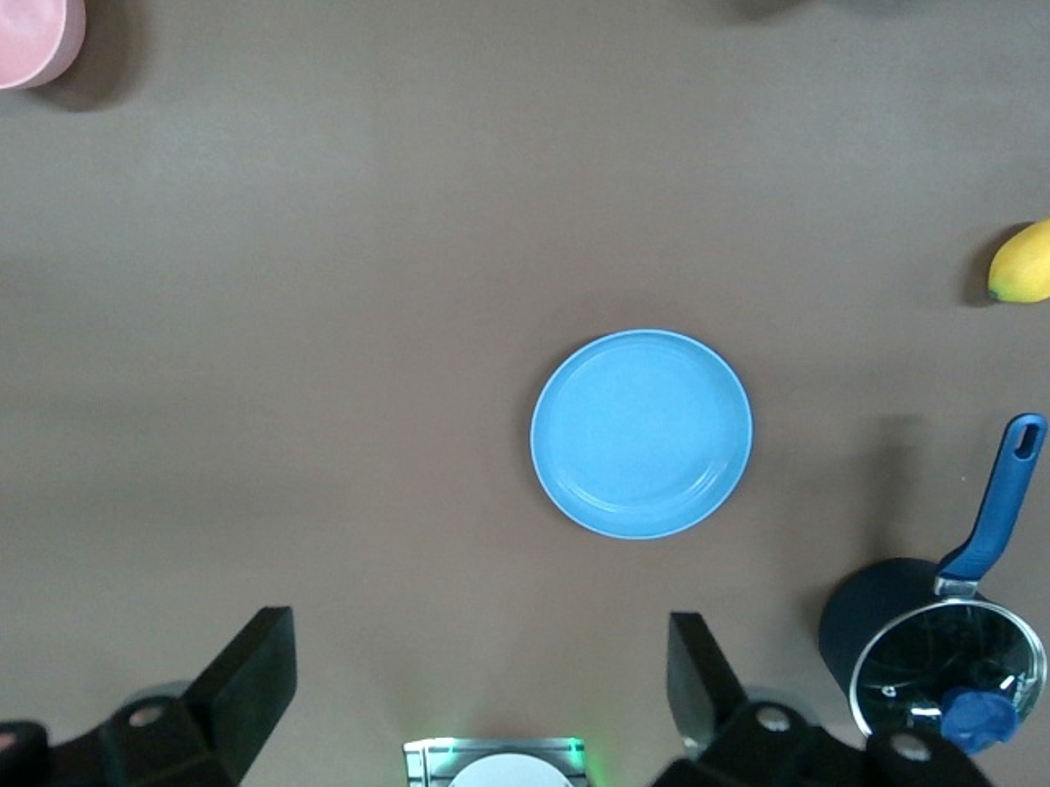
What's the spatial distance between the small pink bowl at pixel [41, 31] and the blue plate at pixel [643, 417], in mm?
It's about 592 mm.

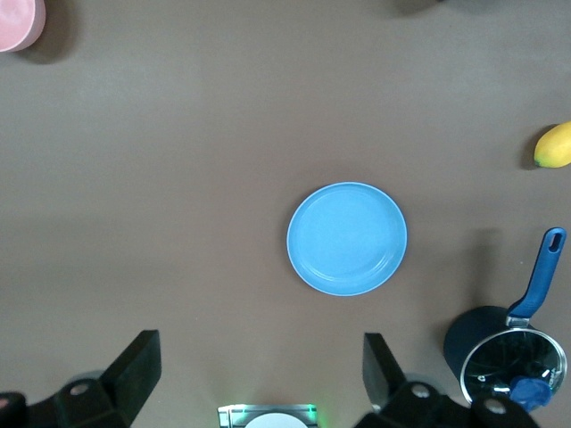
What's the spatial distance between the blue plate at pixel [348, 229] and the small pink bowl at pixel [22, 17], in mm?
It's about 593 mm.

